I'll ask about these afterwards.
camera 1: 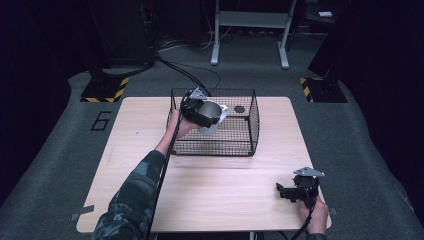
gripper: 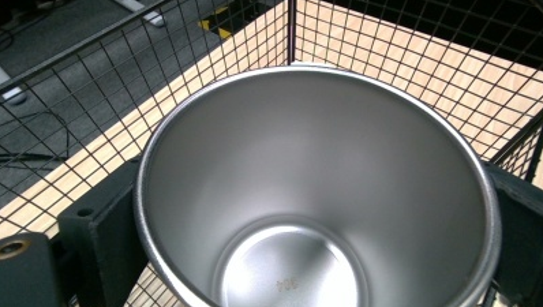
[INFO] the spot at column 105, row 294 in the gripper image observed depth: 0.07 m.
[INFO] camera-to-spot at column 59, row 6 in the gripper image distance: 1.79 m.
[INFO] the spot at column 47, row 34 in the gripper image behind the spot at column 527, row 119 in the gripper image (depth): 1.29 m.
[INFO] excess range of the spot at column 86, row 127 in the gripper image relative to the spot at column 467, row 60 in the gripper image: 0.83 m.
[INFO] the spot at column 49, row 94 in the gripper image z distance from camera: 1.36 m.
